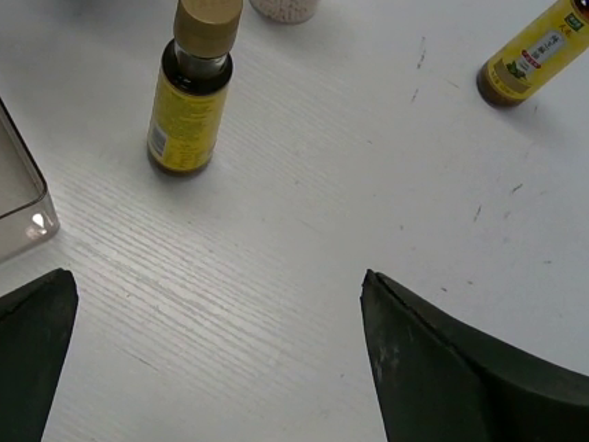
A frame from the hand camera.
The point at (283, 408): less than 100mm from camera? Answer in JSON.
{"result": false}

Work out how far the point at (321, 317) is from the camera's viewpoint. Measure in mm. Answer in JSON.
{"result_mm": 357}

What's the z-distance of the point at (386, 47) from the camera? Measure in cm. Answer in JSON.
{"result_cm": 45}

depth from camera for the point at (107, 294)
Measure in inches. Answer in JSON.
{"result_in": 13}

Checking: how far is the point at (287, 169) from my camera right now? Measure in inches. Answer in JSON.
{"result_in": 15}

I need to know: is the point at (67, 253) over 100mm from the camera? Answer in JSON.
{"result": true}

